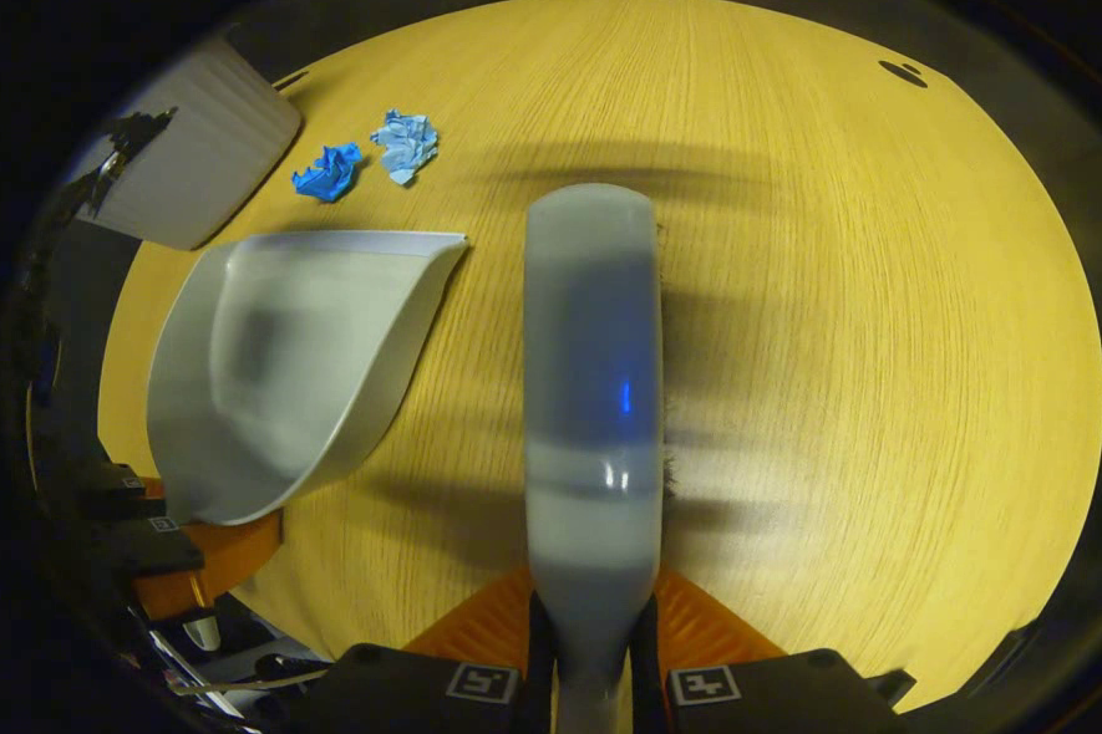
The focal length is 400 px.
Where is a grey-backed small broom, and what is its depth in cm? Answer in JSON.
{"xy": [589, 378], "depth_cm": 9.8}
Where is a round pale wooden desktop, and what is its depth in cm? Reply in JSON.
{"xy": [852, 317], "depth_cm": 13.0}
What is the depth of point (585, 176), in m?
0.152
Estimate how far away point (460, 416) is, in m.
0.149
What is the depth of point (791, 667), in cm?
6.2
